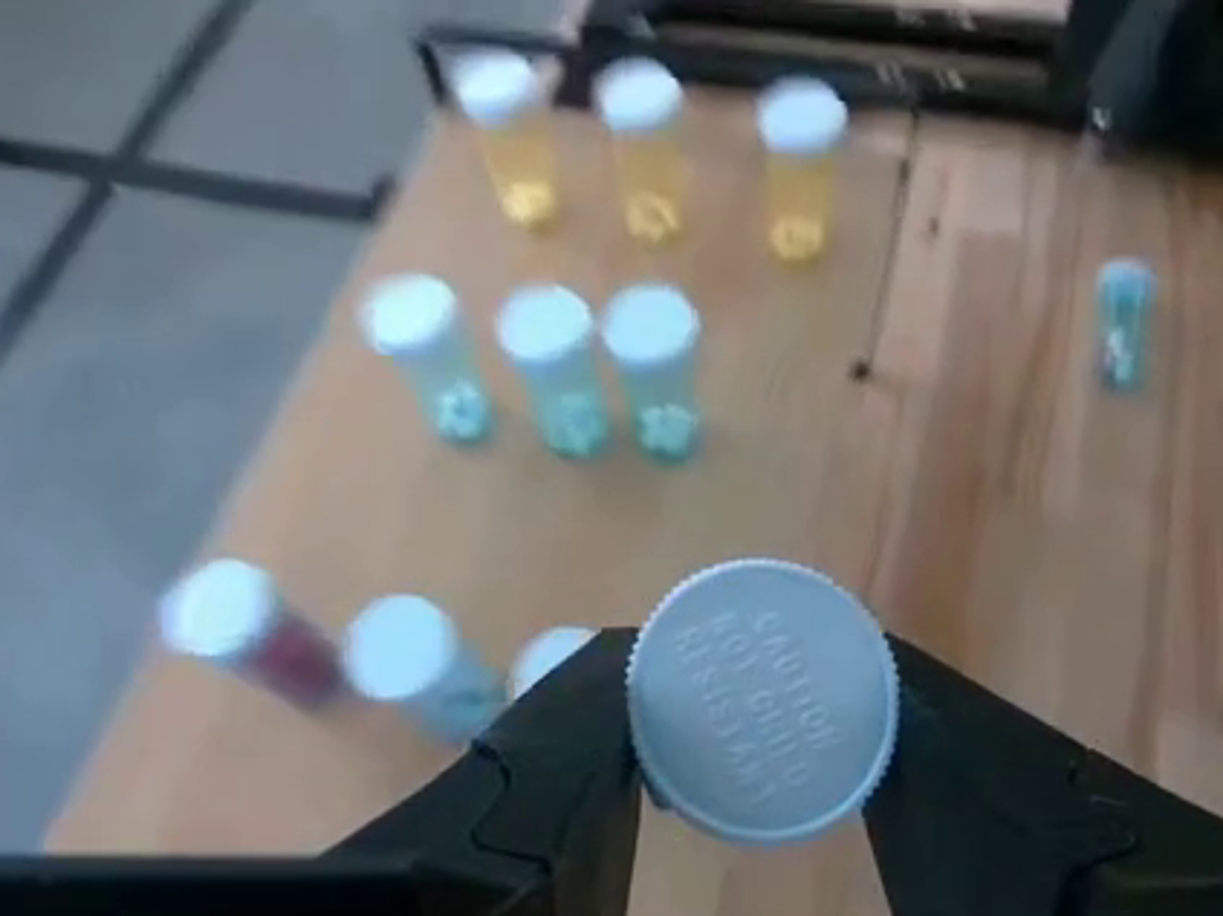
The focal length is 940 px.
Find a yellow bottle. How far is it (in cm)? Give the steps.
Position in the image: (634, 88)
Opposite edges: (636, 58), (649, 242)
Apparent span = sqrt((649 - 636)^2 + (242 - 58)^2) = 184 px
Real span: about 6.5 cm
Depth = focal length * real span / apparent span = 940 * 6.5 / 184 = 33.2 cm
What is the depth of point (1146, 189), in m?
0.53
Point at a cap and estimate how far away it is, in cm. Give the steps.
Position in the image: (764, 666)
Opposite edges: (763, 562), (763, 842)
Apparent span = 842 - 562 = 280 px
Real span: about 2.6 cm
Depth = focal length * real span / apparent span = 940 * 2.6 / 280 = 8.7 cm
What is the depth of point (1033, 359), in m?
0.49
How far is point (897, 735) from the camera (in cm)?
8.8
